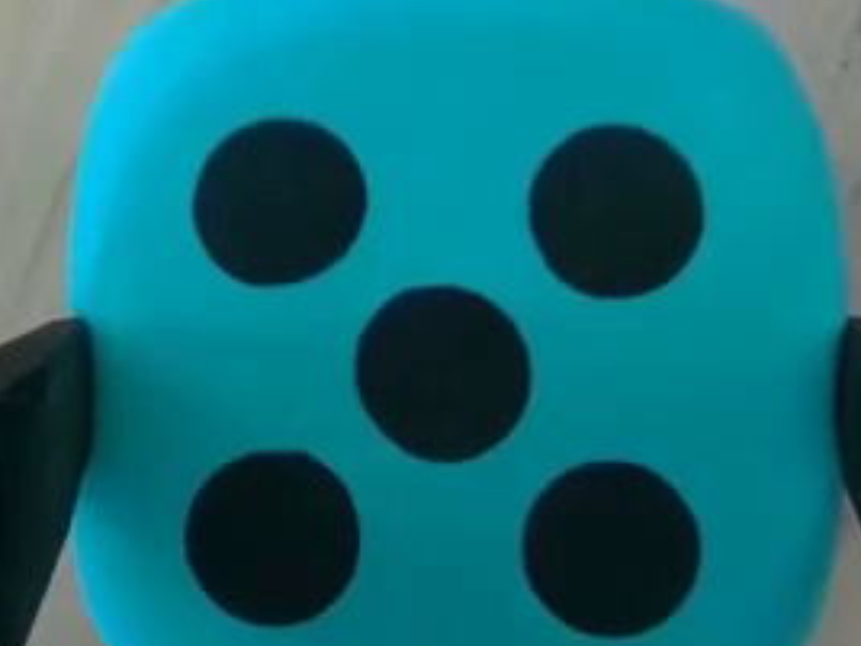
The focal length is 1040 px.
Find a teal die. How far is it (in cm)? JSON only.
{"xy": [464, 258], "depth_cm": 10.4}
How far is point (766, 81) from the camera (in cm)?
10.7
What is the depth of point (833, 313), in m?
0.10
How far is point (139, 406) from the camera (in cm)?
10.5
